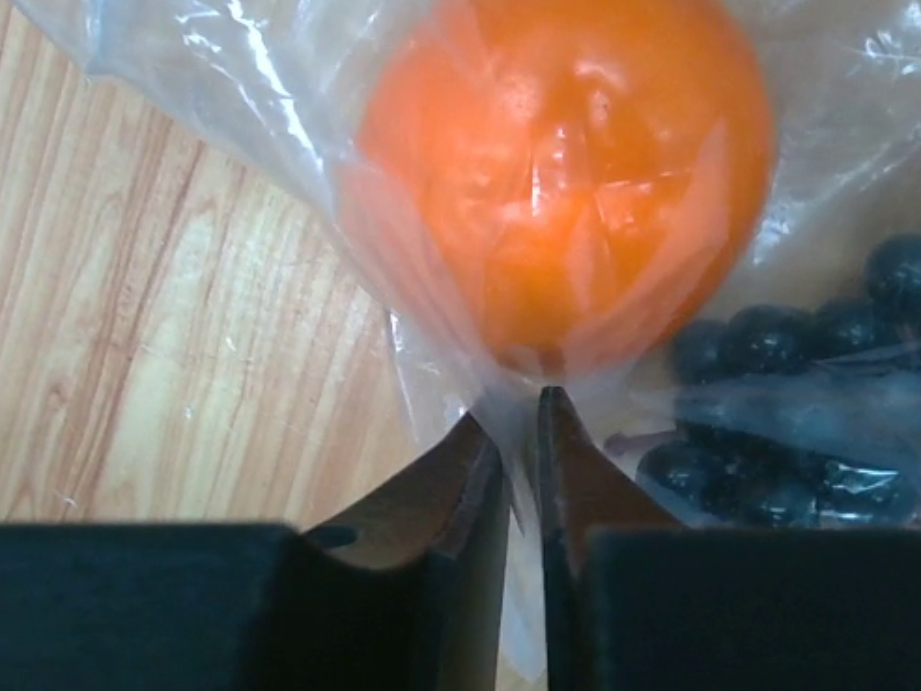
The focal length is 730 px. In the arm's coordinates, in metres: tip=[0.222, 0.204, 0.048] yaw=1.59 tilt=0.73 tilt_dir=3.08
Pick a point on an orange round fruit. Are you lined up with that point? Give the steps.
Orange round fruit: pixel (572, 146)
Going straight down, the gripper lands at: (521, 366)
Offset right in the picture ≈ 0.008 m
Offset up in the picture ≈ 0.051 m
Picture right, in the arm's axes = (cos(yaw), sin(yaw)) = (cos(1.59), sin(1.59)) = (-0.019, 1.000)
Picture up, in the arm's axes = (-sin(yaw), cos(yaw)) = (-1.000, -0.019)
Move = offset right × picture right + offset up × picture up = 0.008 × (-0.019, 1.000) + 0.051 × (-1.000, -0.019) = (-0.051, 0.007) m
Goal = tip + move = (0.222, 0.204) + (-0.051, 0.007) = (0.171, 0.211) m
Distance to move = √((-0.051)² + 0.007²) = 0.051 m
Lined up (within 0.02 m)? 0.051 ≥ 0.02, so no
